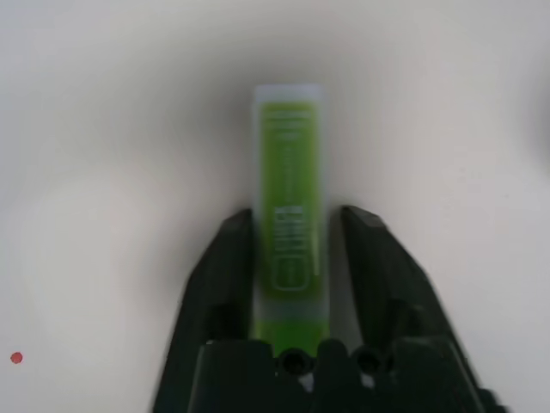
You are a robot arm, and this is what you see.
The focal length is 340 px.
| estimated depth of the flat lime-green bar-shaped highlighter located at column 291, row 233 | 10.3 centimeters |
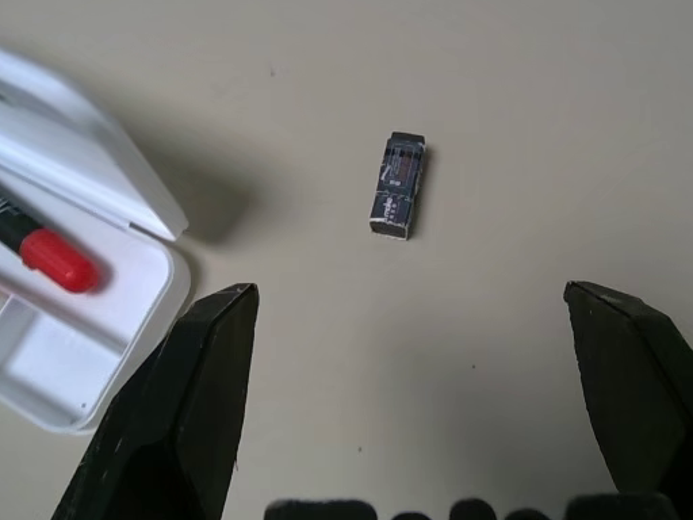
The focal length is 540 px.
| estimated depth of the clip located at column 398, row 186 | 22.1 centimeters |
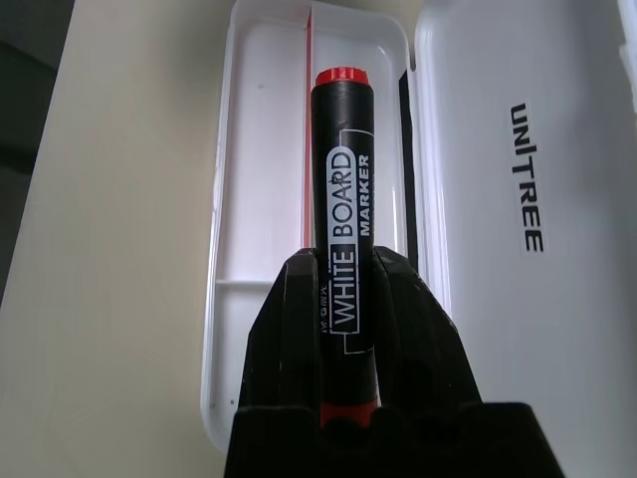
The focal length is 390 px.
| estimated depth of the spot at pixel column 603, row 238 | 10.4 centimeters |
